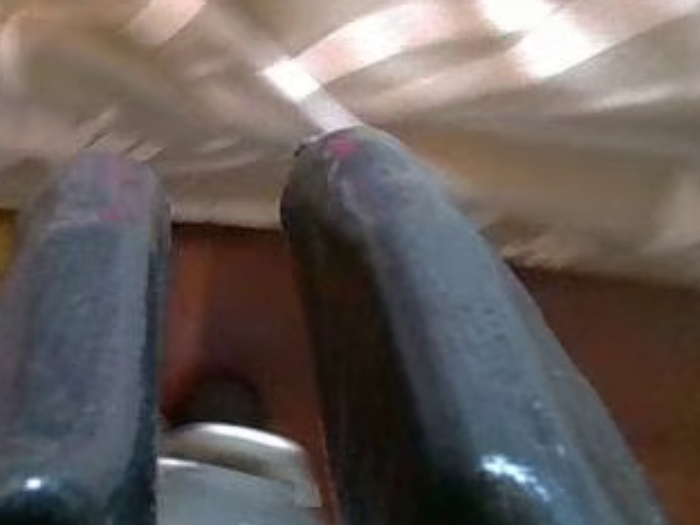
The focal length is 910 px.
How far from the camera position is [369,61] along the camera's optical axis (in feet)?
0.932

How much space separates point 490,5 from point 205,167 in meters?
0.136

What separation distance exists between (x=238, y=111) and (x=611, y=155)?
139 mm

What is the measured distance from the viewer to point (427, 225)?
7.4 centimetres

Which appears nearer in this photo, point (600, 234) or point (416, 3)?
point (416, 3)

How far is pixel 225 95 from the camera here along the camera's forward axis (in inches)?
11.42

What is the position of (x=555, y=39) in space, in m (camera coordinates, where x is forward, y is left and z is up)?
(0.287, -0.062, 0.069)

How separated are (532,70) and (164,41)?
0.384 feet

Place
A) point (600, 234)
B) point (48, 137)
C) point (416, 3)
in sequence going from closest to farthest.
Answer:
point (416, 3) → point (48, 137) → point (600, 234)

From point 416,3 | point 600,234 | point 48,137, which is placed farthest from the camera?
point 600,234

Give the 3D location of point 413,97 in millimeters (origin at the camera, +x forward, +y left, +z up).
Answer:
(297, -19, 54)

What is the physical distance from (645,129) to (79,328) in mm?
291

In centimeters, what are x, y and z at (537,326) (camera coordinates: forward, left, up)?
(7.0, -1.4, -0.5)

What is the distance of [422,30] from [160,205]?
0.691 ft

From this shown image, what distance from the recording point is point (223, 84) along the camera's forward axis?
0.938 ft

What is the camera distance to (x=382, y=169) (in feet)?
0.270

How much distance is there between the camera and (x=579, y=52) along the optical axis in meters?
0.291

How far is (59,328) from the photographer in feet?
0.198

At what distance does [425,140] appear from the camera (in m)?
0.316

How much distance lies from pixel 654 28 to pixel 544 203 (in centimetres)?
10.6

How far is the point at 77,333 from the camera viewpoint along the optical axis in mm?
60
